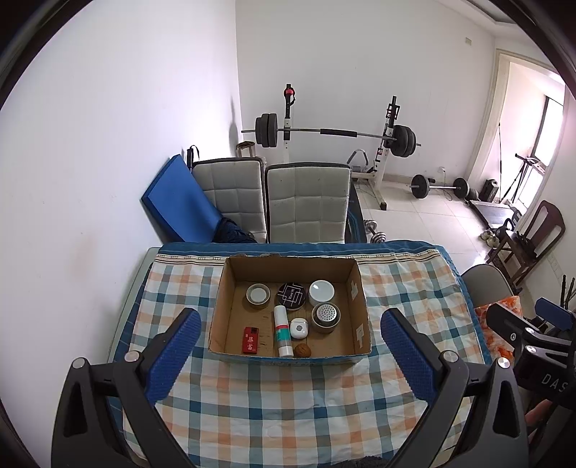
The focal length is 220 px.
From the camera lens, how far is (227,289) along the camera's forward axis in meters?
0.52

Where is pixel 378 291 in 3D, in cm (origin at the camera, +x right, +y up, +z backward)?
(25.3, -13.2, -58.1)

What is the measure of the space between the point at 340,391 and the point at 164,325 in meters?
0.47

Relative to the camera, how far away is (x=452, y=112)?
1.61 meters

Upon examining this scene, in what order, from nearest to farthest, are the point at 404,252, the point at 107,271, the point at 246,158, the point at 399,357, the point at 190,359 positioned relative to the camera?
the point at 399,357, the point at 190,359, the point at 107,271, the point at 404,252, the point at 246,158

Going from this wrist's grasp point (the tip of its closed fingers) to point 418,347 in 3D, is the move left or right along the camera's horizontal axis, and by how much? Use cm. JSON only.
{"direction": "right", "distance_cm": 5.4}

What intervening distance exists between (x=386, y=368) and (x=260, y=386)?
295 millimetres

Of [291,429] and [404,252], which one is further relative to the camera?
[404,252]

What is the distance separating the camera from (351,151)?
2.07 meters

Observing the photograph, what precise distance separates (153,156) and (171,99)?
0.955 ft

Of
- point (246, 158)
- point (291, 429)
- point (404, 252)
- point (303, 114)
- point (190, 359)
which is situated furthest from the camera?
point (303, 114)

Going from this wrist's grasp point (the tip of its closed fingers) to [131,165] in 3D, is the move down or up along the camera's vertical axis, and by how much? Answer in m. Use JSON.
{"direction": "up", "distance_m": 0.302}

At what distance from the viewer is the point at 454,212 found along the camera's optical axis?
2018 mm

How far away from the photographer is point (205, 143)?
116.8cm

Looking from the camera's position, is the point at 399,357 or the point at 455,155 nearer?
the point at 399,357

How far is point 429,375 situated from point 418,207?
2413 mm

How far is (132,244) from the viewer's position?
2.018 feet

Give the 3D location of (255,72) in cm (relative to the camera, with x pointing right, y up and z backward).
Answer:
(-31.5, 158.9, -156.0)

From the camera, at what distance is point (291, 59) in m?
1.47

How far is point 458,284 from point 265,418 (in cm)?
66.1

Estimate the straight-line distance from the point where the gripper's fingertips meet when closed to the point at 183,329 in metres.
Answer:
0.06

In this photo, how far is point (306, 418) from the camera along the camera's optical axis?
14.08 inches

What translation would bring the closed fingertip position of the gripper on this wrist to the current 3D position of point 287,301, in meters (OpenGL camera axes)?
(-0.005, -0.104, -0.407)

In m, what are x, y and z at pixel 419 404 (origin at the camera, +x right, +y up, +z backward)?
(0.305, -0.374, -0.349)

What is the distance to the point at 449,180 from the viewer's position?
7.475ft

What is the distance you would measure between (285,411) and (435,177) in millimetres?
2936
